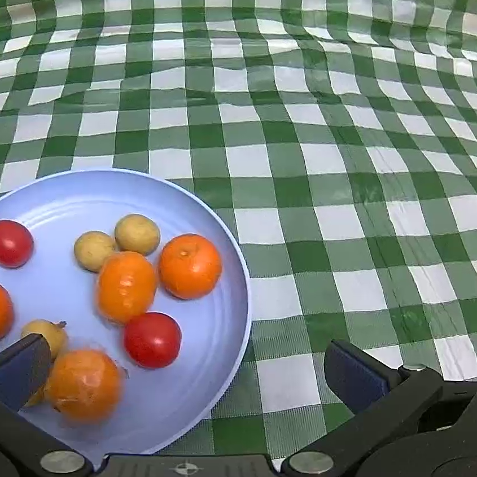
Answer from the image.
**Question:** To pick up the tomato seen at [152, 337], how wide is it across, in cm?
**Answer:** 3.1 cm

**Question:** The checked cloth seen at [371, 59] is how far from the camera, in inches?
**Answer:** Maybe 16.0 in.

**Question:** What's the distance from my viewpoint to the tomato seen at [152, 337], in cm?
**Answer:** Close to 21.6 cm.

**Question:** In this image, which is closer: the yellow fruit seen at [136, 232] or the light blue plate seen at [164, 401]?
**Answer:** It looks like the light blue plate is nearer.

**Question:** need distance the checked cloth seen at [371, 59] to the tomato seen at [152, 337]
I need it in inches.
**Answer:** Looks like 15.2 in.

